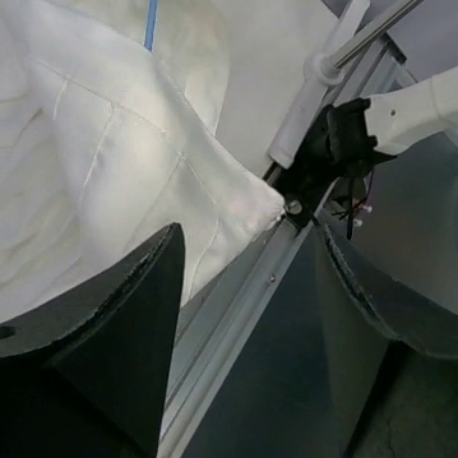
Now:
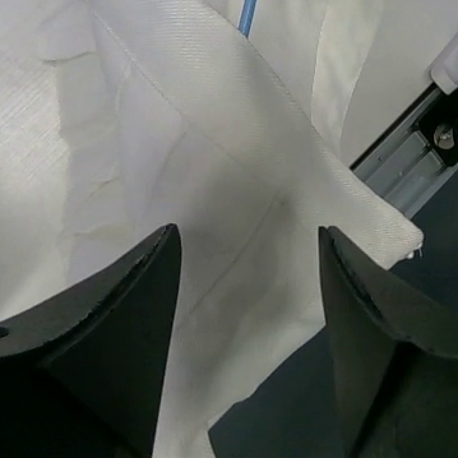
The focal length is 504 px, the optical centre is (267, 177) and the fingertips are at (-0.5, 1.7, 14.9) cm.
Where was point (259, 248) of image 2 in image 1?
[169, 199]
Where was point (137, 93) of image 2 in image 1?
[73, 98]
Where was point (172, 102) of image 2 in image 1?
[104, 96]
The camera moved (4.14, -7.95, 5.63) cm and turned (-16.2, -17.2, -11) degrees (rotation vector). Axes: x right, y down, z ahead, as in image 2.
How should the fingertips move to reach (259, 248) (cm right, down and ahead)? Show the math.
Match in image 1: (169, 199)
Lens distortion: small
With the camera's turn undone = (169, 199) rotated by (16.2, 17.2, 11) degrees = (333, 50)
Parallax in y = 50 - 248 = -198 px
Pixels from centre = 50 - 177 = -127 px
Depth = (focal length × move down - pixels from centre × move ahead) / parallax = (504 × (-7.95) - (-127) × 5.63) / (-198) = (-4006.8 - (-715.01)) / (-198) = -3291.79 / (-198) = 16.6 cm
Right of the camera = (x - centre x) × depth / focal length = (259 - 267) × 16.6 / 504 = -0.3 cm
Down from the camera = (y - centre y) × depth / focal length = (248 - 177) × 16.6 / 504 = 2.3 cm
From the fingertips = (right, down, depth) - fingertips = (-0.3, 2.3, 16.6) - (-0.5, 1.7, 14.9) = (0.2, 0.6, 1.7) cm
Between the fingers? maybe
